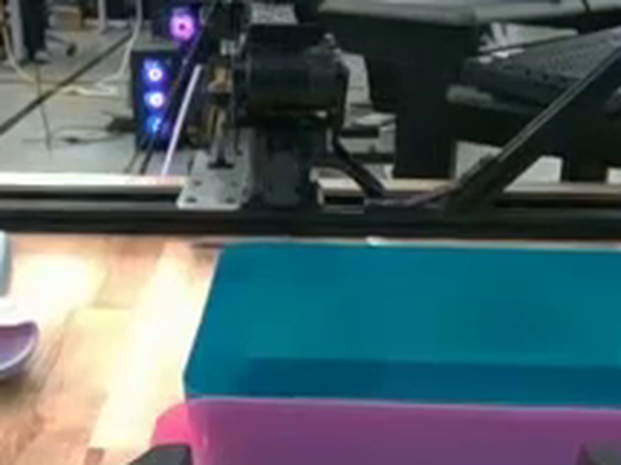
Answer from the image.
> Relative to the camera, is point (128,264) farther off than point (454,7)?
No
> Tell me the distance from the viewpoint to point (348,270). Report lengths in centimetres. Number only.
49.0
> At what distance from the camera does point (460,215) appear, in centimetres? Number only.
72.5
> Point (454,7) from point (348,270), distance, in centimetres? Number only.
58.2
> Pick the nearer of point (238,460) and point (440,116).
point (238,460)
